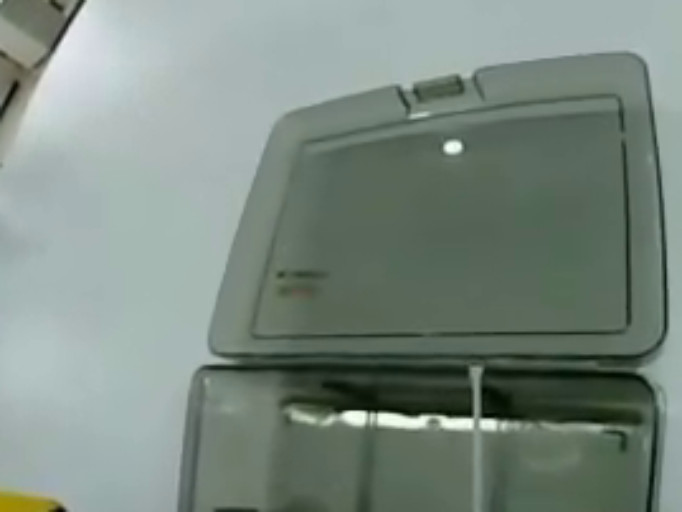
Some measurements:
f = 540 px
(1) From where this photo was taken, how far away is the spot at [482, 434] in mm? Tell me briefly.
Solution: Seen from the camera, the spot at [482, 434] lies at a depth of 171 mm.
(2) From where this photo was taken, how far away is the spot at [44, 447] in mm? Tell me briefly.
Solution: Seen from the camera, the spot at [44, 447] lies at a depth of 342 mm.
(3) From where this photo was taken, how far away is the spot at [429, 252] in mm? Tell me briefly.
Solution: Seen from the camera, the spot at [429, 252] lies at a depth of 184 mm.
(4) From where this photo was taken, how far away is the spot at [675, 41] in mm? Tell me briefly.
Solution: Seen from the camera, the spot at [675, 41] lies at a depth of 191 mm.
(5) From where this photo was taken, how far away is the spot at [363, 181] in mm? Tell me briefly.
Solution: Seen from the camera, the spot at [363, 181] lies at a depth of 215 mm.
